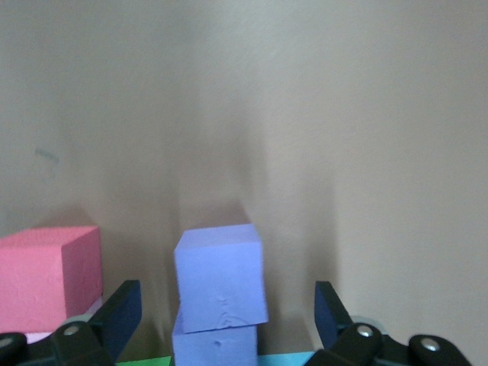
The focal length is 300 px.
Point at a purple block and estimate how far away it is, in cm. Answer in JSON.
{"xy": [219, 259], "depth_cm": 19.8}
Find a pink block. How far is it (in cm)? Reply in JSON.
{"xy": [49, 264], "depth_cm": 19.4}
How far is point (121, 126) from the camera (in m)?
0.246
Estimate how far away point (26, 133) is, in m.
0.241
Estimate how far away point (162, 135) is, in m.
0.250
